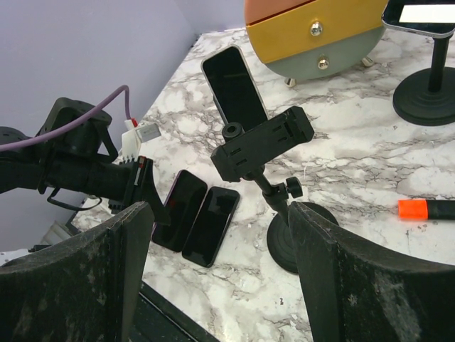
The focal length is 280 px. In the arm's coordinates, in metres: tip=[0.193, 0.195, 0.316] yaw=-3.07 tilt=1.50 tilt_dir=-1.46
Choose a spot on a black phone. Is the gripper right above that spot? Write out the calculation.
Black phone: pixel (237, 99)
Going straight down, the gripper lands at: (326, 306)
Gap right in the image ≈ -0.064 m
Gap up in the image ≈ 0.317 m
Image right, in the arm's axes = (cos(yaw), sin(yaw)) = (cos(-3.07), sin(-3.07)) = (-0.997, -0.072)
Image up, in the arm's axes = (-sin(yaw), cos(yaw)) = (0.072, -0.997)
Move = gap right × image right + gap up × image up = -0.064 × (-0.997, -0.072) + 0.317 × (0.072, -0.997) = (0.087, -0.311) m
Goal = tip + move = (0.193, 0.195) + (0.087, -0.311) = (0.280, -0.116) m
Distance to move = √(0.087² + (-0.311)²) = 0.323 m
Lined up (within 0.02 m)? 0.323 ≥ 0.02, so no
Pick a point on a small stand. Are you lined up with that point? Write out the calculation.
Small stand: pixel (424, 97)
Going straight down, the gripper lands at: (326, 306)
Gap right in the image ≈ 0.214 m
Gap up in the image ≈ 0.276 m
Image right, in the arm's axes = (cos(yaw), sin(yaw)) = (cos(-3.07), sin(-3.07)) = (-0.997, -0.072)
Image up, in the arm's axes = (-sin(yaw), cos(yaw)) = (0.072, -0.997)
Move = gap right × image right + gap up × image up = 0.214 × (-0.997, -0.072) + 0.276 × (0.072, -0.997) = (-0.193, -0.291) m
Goal = tip + move = (0.193, 0.195) + (-0.193, -0.291) = (0.000, -0.096) m
Distance to move = √((-0.193)² + (-0.291)²) = 0.349 m
Lined up (within 0.02 m)? 0.349 ≥ 0.02, so no
